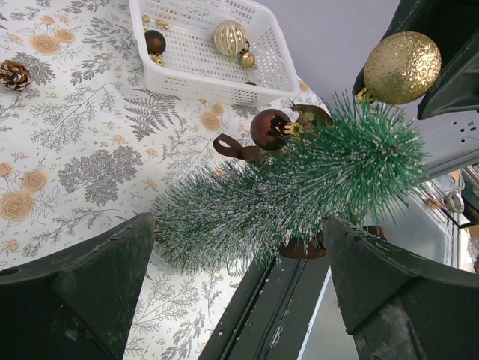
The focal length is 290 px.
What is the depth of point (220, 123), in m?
0.631
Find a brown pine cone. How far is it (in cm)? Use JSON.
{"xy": [16, 78], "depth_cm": 41.5}
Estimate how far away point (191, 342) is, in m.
0.437
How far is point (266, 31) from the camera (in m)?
0.715
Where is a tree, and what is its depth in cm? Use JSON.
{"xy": [228, 214], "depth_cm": 29.9}
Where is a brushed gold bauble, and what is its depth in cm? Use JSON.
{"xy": [403, 67], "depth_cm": 14.8}
